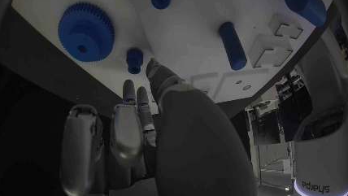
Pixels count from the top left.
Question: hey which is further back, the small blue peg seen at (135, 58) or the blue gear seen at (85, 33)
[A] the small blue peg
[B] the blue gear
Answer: A

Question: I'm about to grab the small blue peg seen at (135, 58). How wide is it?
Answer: 2.0 centimetres

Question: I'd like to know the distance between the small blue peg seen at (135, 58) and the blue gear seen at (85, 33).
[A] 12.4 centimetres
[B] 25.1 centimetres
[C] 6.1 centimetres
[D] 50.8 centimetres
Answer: C

